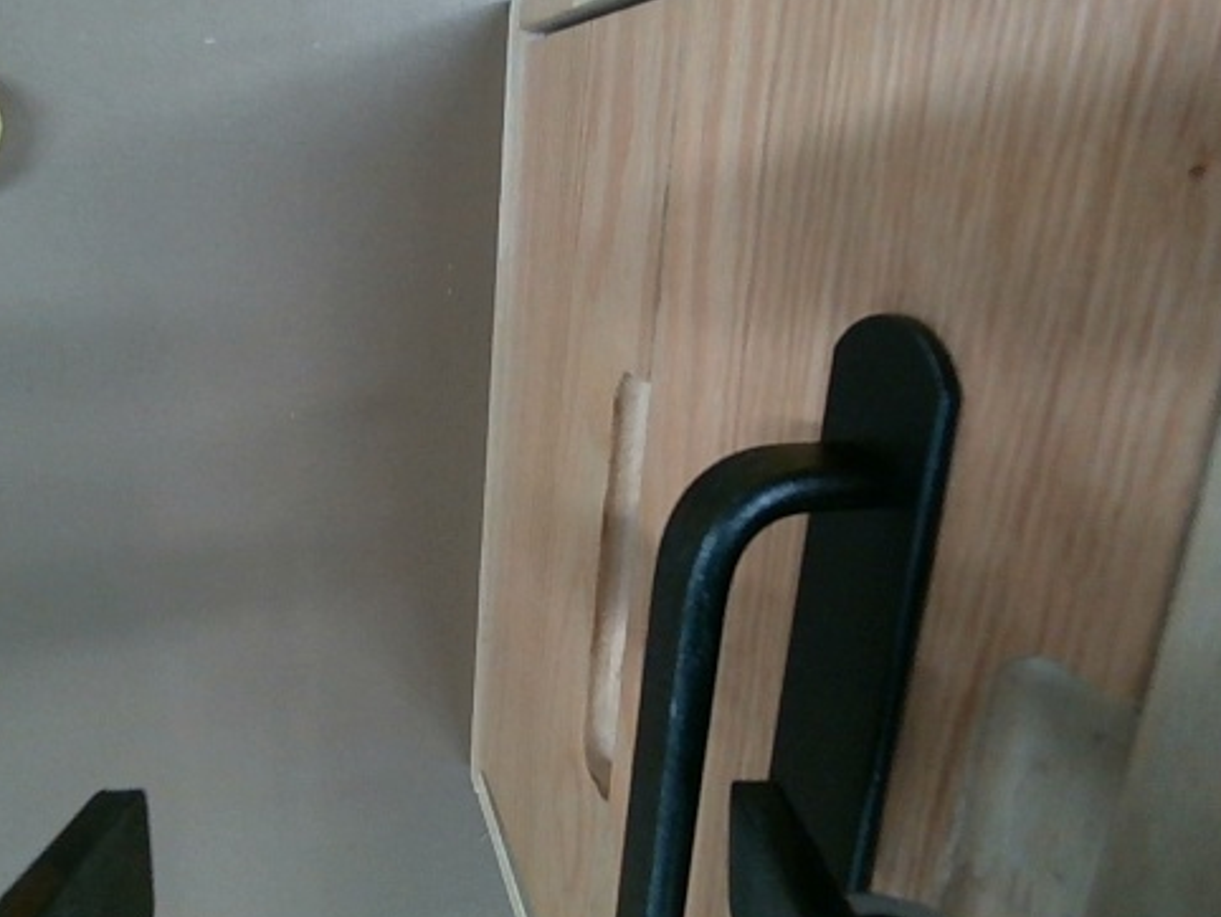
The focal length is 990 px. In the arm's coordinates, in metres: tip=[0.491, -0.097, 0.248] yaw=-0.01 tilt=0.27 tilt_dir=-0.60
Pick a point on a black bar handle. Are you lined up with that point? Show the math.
Black bar handle: at (690, 705)
Going straight down, the gripper lands at: (331, 386)
Offset right in the image ≈ 0.039 m
Offset up in the image ≈ 0.012 m (as if seen from straight overhead; perspective puts the point's pixel below the landing spot)
Image right, in the arm's axes = (cos(yaw), sin(yaw)) = (cos(-0.01), sin(-0.01)) = (1.000, -0.010)
Image up, in the arm's axes = (-sin(yaw), cos(yaw)) = (0.010, 1.000)
Move = offset right × image right + offset up × image up = 0.039 × (1.000, -0.010) + 0.012 × (0.010, 1.000) = (0.039, 0.012) m
Goal = tip + move = (0.491, -0.097) + (0.039, 0.012) = (0.530, -0.085) m
Length of the move = √(0.039² + 0.012²) = 0.041 m
Lined up (within 0.02 m)? 0.041 ≥ 0.02, so no
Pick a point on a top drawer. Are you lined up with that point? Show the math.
Top drawer: at (880, 249)
Going straight down, the gripper lands at: (331, 386)
Offset right in the image ≈ 0.071 m
Offset up in the image ≈ 0.082 m
Image right, in the arm's axes = (cos(yaw), sin(yaw)) = (cos(-0.01), sin(-0.01)) = (1.000, -0.010)
Image up, in the arm's axes = (-sin(yaw), cos(yaw)) = (0.010, 1.000)
Move = offset right × image right + offset up × image up = 0.071 × (1.000, -0.010) + 0.082 × (0.010, 1.000) = (0.072, 0.081) m
Goal = tip + move = (0.491, -0.097) + (0.072, 0.081) = (0.563, -0.016) m
Length of the move = √(0.072² + 0.081²) = 0.108 m
Lined up (within 0.02 m)? 0.108 ≥ 0.02, so no
